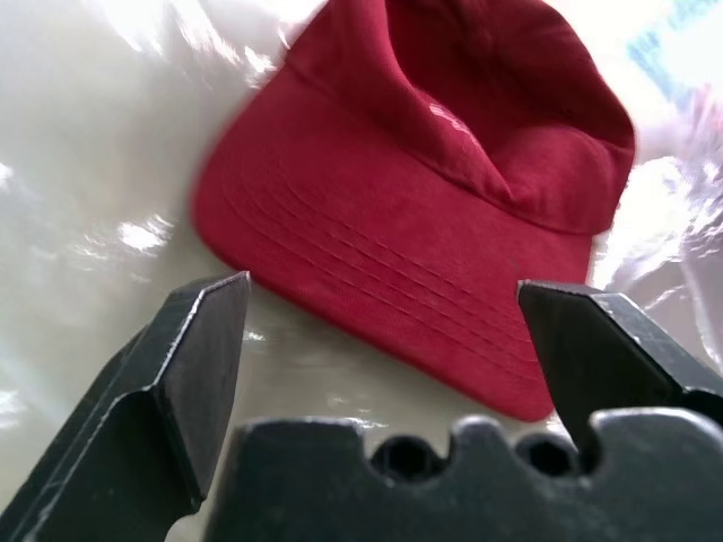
I want to know how far the spot at pixel [356, 289] is from the camera. I need it in millimetres.
=> 140 millimetres
Give the depth of the spot at pixel [196, 471] relative to the camera. I need it in millimetres.
=> 66 millimetres
How far does the spot at pixel [290, 246] lie from the point of view of this shot? I need it in millimetres.
=> 139 millimetres
Work out which of the spot at pixel [498, 263] and the spot at pixel [120, 220] is closer to the camera.
=> the spot at pixel [120, 220]
